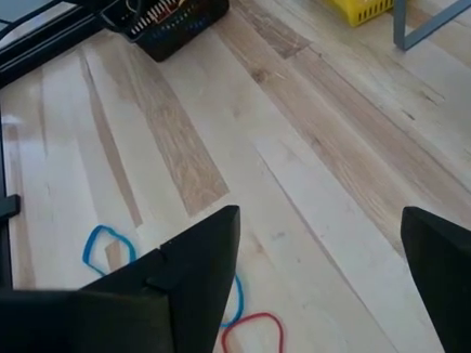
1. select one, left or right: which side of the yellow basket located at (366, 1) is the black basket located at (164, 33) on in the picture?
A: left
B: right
A
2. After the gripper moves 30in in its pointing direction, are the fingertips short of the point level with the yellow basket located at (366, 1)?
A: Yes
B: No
B
